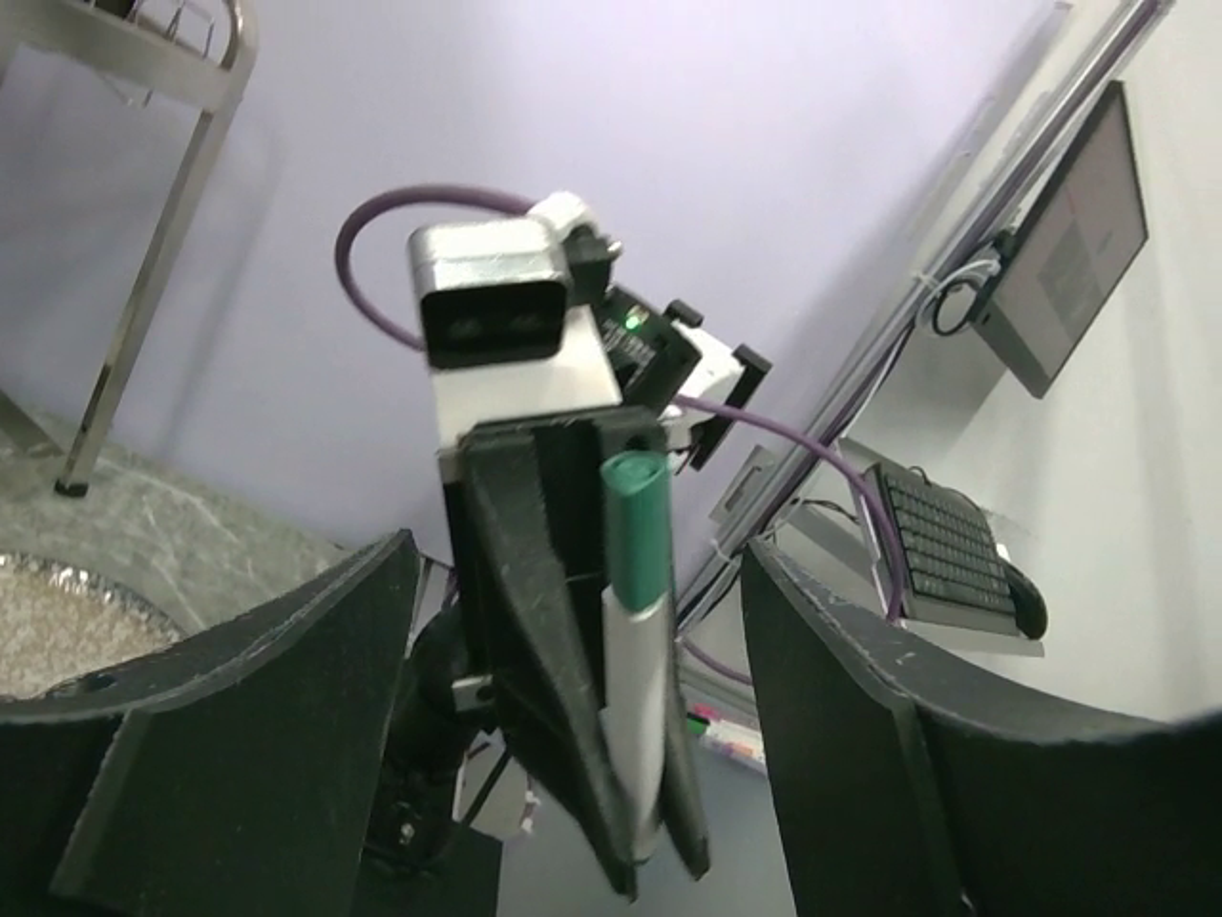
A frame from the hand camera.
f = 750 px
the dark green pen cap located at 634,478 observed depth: 0.137 m
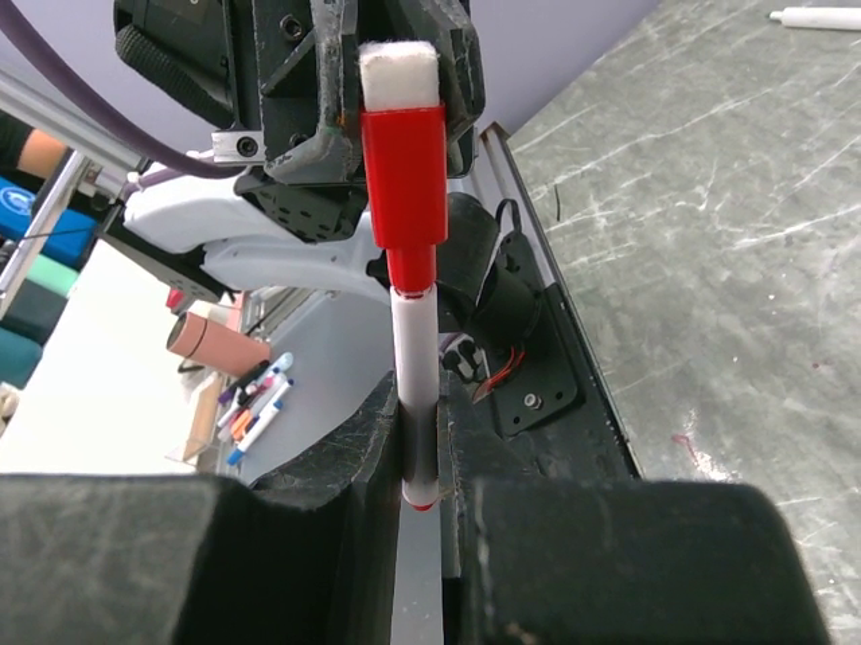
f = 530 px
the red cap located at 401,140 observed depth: 0.079 m
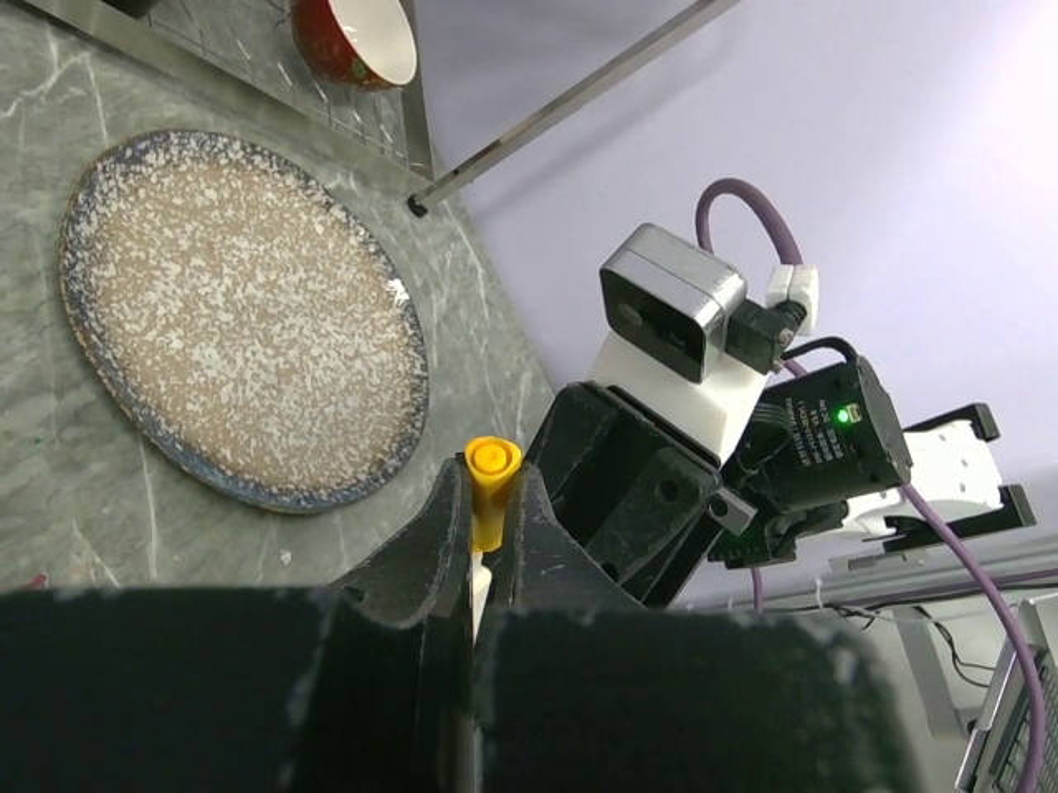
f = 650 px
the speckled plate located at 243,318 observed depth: 0.429 m
